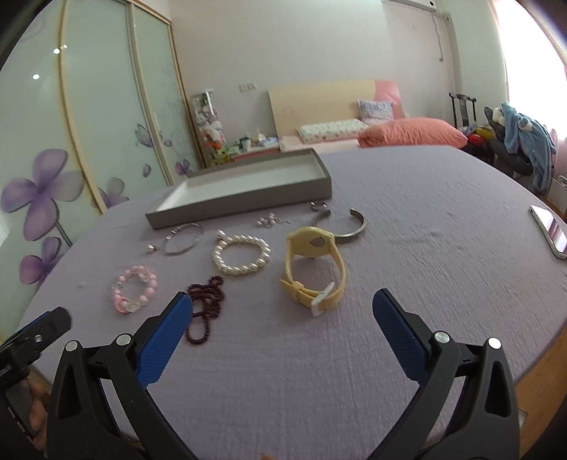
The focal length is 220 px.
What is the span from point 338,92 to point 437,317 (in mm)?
2411

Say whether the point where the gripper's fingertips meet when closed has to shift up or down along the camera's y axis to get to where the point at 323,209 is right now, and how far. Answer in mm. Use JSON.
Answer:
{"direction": "up", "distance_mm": 65}

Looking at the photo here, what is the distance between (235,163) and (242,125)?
1940mm

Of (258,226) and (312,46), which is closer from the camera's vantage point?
(258,226)

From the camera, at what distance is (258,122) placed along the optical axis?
2.141 meters

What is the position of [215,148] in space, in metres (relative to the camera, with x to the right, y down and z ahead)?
(-0.694, -0.848, 2.090)

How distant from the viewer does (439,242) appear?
19.9 cm

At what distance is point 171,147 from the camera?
63.12 inches

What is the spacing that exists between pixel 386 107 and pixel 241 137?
5.400 ft

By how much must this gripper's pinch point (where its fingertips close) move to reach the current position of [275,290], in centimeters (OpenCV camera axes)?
(-0.7, 1.9, 6.7)

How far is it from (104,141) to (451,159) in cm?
149.9

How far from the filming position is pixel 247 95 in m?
1.977

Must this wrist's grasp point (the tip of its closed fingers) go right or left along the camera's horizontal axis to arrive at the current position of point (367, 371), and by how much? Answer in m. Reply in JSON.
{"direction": "right", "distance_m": 0.056}

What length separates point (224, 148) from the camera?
2130 millimetres

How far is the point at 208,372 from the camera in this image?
0.134 m

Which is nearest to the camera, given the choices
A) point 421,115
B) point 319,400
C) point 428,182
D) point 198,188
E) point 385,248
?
point 319,400

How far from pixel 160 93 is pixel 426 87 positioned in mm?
2991

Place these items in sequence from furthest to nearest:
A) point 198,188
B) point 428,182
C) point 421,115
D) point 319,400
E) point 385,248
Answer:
point 421,115
point 198,188
point 428,182
point 385,248
point 319,400

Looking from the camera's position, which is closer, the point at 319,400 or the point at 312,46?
the point at 319,400

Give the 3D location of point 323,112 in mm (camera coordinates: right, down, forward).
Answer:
(431, -1238, 2044)

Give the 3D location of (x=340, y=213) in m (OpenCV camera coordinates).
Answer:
(0.077, -0.022, 0.284)

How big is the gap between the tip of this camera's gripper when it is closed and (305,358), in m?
0.058

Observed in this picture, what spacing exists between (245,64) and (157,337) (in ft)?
8.171

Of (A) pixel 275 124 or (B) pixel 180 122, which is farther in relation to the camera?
(A) pixel 275 124

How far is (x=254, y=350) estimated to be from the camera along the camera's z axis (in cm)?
14.7

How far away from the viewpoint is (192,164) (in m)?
2.019

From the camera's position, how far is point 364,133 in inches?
56.58
